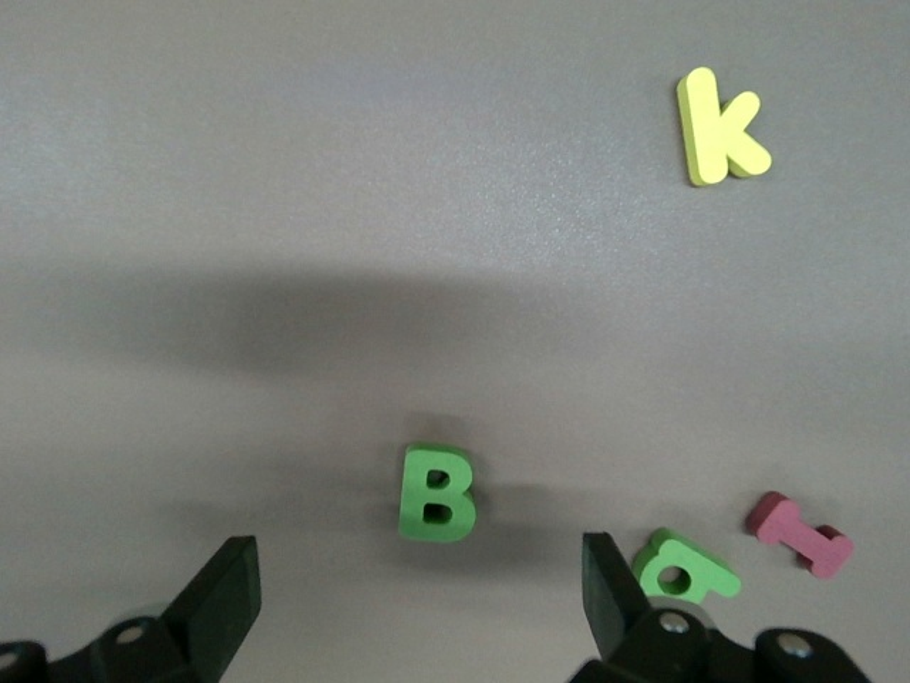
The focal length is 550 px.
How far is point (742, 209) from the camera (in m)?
0.17
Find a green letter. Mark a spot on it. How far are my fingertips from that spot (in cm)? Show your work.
Where the fingertips would meet: pixel (421, 544), depth ~ 16.4 cm
Green letter: pixel (437, 504), depth ~ 18.5 cm
Ahead = object depth - fingertip depth = 18.5 - 16.4 = 2.1 cm
Right of the fingertips ~ 0.4 cm
Down from the fingertips ~ -0.6 cm
Distance = sqrt(ahead**2 + right**2 + down**2) = sqrt(2.1**2 + 0.4**2 + (-0.6)**2) = 2.2 cm
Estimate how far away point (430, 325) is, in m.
0.18
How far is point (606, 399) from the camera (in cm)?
18.2
